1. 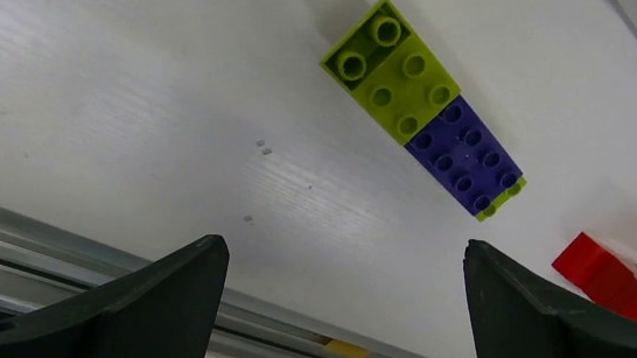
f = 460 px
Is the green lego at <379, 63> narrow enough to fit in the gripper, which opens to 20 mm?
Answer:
No.
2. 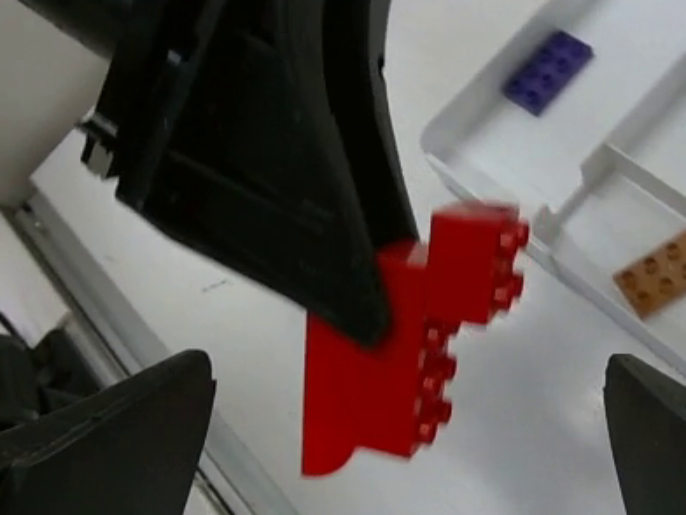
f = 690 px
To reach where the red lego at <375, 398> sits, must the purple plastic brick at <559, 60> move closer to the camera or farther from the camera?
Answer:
Closer.
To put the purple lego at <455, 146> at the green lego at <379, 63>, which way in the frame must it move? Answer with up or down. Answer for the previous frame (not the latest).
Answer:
Up.
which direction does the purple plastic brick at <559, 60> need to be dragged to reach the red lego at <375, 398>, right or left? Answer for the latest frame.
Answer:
Left.
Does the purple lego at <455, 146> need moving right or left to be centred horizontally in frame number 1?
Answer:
Left.
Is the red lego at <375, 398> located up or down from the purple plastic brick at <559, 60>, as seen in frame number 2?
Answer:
Down.
